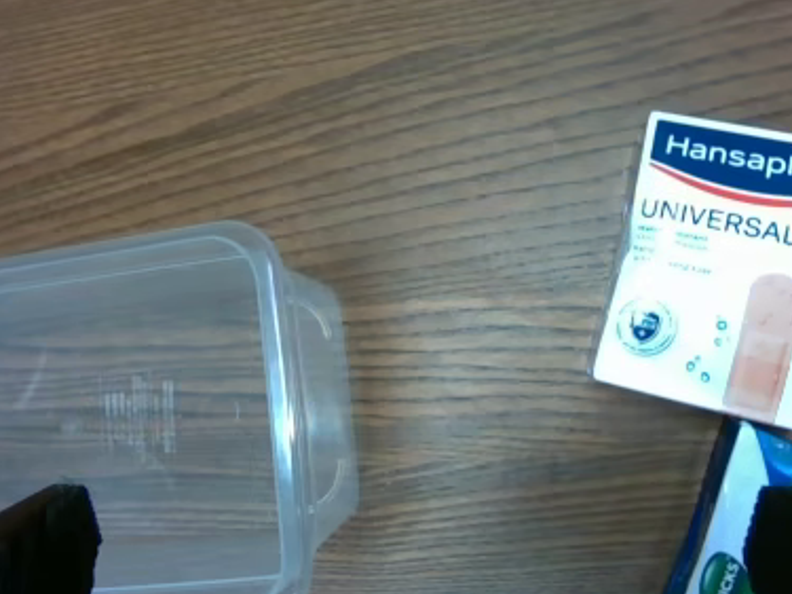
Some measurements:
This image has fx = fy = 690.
the white box located at 736,250 distance (gripper tips): 8 inches.
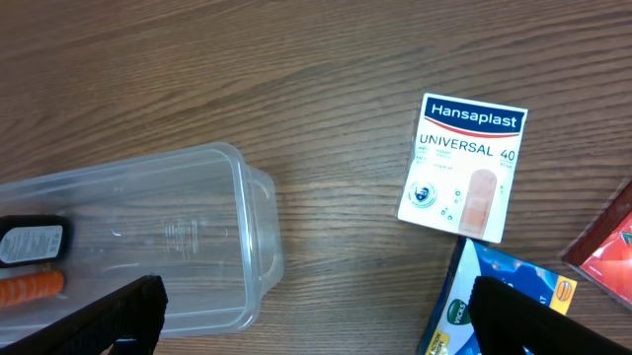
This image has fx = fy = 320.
the black bottle distance (gripper tips): 14 inches.
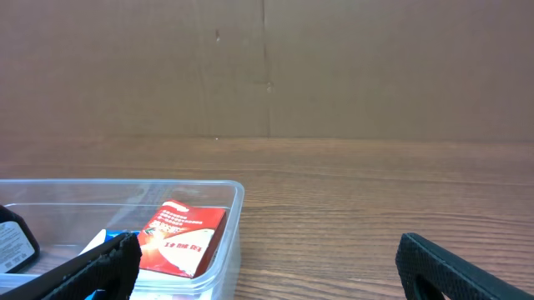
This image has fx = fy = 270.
the red box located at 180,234 distance (gripper tips): 7 inches.
